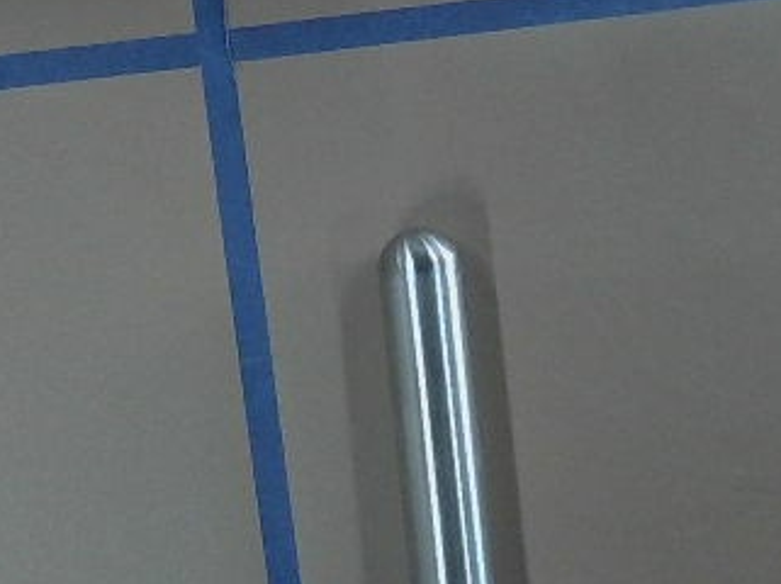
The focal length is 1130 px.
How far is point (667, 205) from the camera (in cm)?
33.9
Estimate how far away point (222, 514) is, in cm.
33.9
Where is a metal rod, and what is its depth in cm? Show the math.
Pixel: (424, 293)
Opposite edges: (411, 531), (484, 524)
Apparent size = √((484 − 411)² + (531 − 524)²) = 73 px
True size ≈ 2.2 cm
Depth = focal length × true size / apparent size = 1130 × 2.2 / 73 = 34.1 cm
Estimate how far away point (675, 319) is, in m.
0.342
